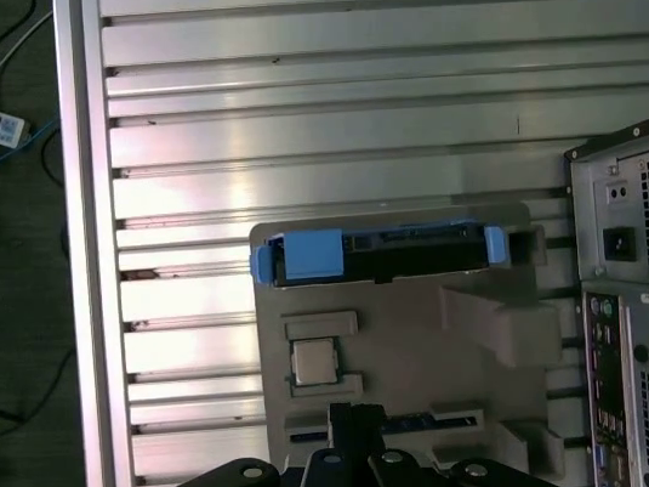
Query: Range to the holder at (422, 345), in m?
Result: About 0.370 m from the camera.
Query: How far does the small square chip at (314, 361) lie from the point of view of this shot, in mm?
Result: Close to 358 mm.
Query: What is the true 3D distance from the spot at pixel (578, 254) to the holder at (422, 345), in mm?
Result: About 140 mm, straight-line.
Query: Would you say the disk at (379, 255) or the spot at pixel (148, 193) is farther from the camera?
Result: The spot at pixel (148, 193) is deeper.
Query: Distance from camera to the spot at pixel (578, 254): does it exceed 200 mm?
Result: Yes.
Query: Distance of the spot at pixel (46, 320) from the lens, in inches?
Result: The camera is 46.7 in from the spot at pixel (46, 320).
